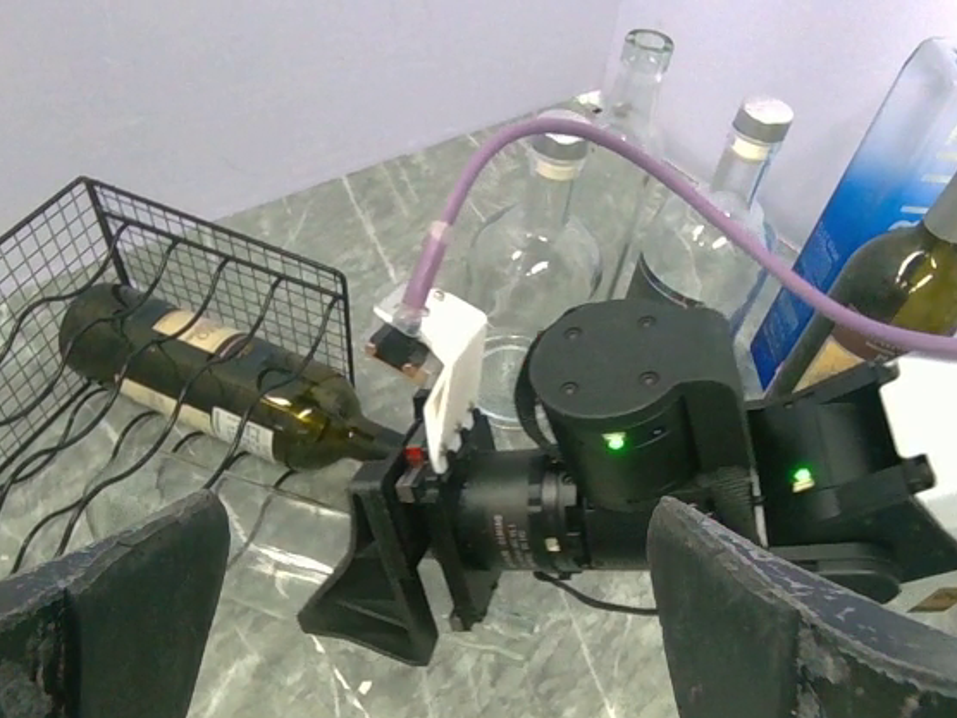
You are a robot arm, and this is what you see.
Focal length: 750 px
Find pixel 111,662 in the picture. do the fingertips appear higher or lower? Higher
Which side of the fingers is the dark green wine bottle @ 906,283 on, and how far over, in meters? Right 0.254m
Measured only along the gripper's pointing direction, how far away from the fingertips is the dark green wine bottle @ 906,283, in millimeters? 247mm
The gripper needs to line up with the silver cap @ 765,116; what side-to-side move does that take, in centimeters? Right 18.5cm
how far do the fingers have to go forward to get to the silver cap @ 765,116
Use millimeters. 349mm
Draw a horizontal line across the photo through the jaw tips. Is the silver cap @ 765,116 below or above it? Above
